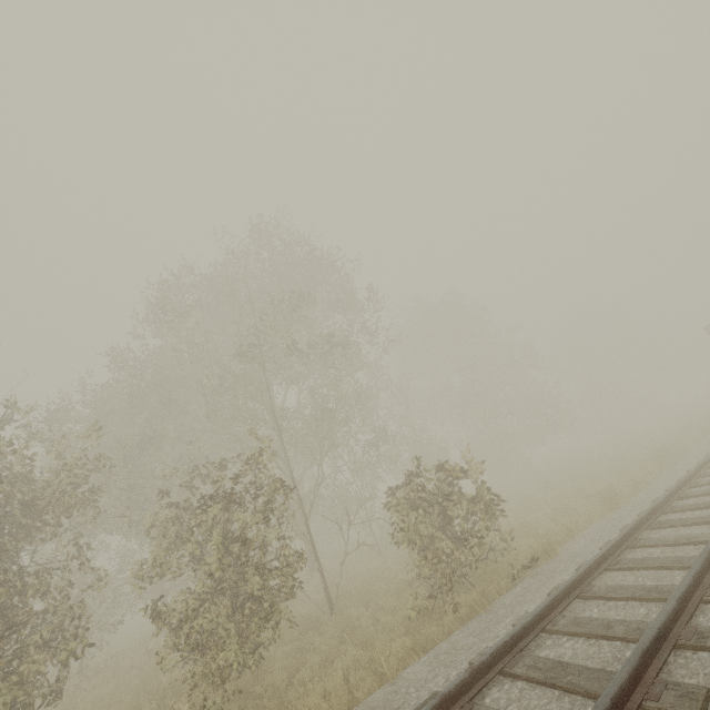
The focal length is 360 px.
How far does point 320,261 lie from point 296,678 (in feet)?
52.1

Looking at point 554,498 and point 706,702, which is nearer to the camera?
point 706,702

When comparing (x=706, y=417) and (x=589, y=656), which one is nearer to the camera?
(x=589, y=656)

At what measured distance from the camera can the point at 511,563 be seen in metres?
8.68

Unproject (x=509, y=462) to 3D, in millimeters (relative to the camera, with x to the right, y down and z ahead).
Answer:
(12397, 8576, 28438)

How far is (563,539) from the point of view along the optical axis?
959cm

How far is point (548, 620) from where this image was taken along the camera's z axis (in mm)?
4879

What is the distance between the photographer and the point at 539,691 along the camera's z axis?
12.2ft

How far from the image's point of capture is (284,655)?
8680mm

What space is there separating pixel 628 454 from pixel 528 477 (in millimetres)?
7742

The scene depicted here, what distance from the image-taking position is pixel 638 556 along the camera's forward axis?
6.06 m

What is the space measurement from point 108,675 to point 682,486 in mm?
17825

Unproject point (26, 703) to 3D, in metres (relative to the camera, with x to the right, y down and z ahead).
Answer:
(-5.69, 6.03, 6.14)

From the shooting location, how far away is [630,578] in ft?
17.7

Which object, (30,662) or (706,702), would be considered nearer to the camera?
(706,702)

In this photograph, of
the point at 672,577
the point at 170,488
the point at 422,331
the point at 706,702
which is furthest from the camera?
the point at 422,331

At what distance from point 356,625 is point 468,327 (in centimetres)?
2843

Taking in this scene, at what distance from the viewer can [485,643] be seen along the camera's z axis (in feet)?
16.5

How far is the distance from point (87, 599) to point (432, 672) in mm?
15915

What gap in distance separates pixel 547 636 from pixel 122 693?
35.6ft

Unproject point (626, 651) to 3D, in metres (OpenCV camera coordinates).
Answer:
(2.95, 3.22, 3.86)

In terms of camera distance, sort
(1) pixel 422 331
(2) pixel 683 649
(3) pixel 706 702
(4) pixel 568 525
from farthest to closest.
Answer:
(1) pixel 422 331 > (4) pixel 568 525 > (2) pixel 683 649 > (3) pixel 706 702
